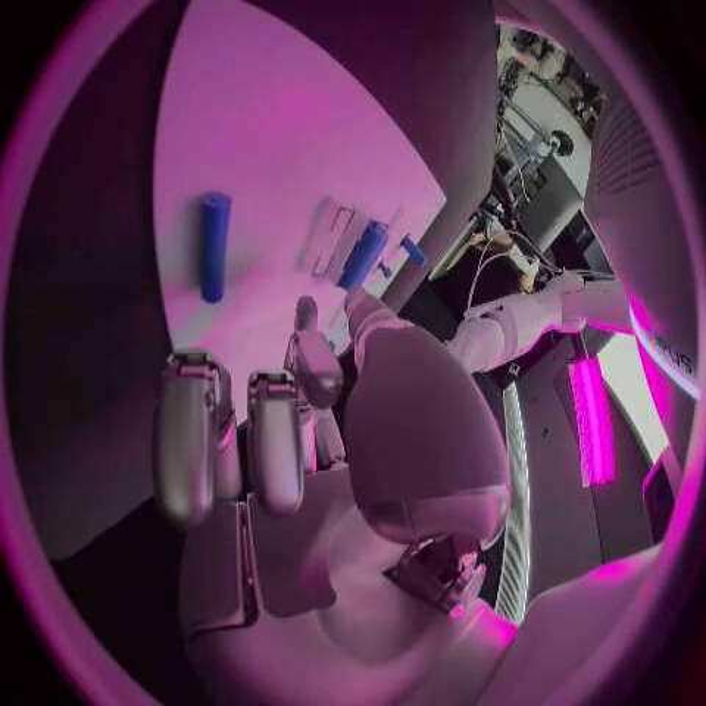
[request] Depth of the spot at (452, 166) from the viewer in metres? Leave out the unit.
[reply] 0.22
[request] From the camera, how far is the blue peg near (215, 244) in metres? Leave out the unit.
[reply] 0.08
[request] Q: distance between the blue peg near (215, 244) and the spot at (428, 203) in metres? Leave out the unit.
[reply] 0.30
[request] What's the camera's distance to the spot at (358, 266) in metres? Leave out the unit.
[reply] 0.18
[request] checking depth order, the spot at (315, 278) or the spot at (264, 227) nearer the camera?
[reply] spot at (264, 227)
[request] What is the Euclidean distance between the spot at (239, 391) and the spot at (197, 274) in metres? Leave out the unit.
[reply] 0.17
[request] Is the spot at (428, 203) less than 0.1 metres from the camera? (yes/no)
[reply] no
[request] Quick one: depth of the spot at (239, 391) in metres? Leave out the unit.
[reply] 0.23
